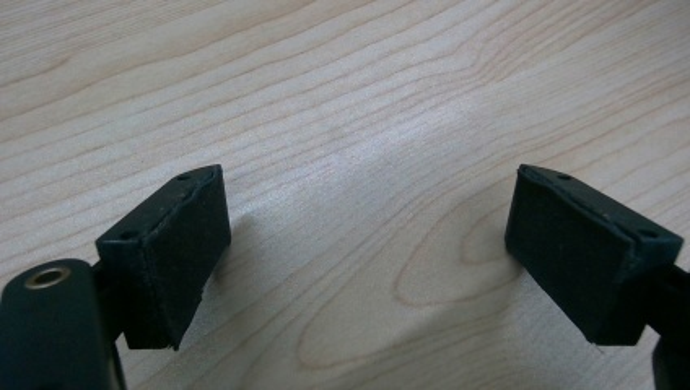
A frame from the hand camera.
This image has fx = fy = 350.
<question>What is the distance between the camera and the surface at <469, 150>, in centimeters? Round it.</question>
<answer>12</answer>
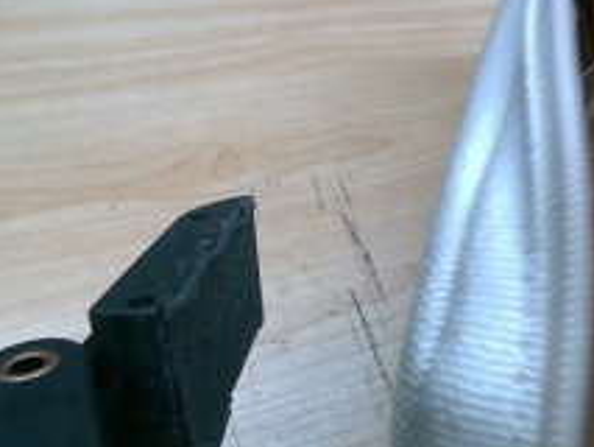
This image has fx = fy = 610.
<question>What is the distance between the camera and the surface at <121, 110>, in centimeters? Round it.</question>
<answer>23</answer>
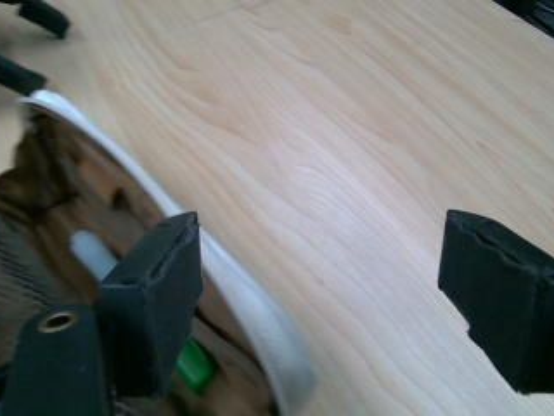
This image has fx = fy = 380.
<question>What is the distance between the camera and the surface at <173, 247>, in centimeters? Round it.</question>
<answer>8</answer>
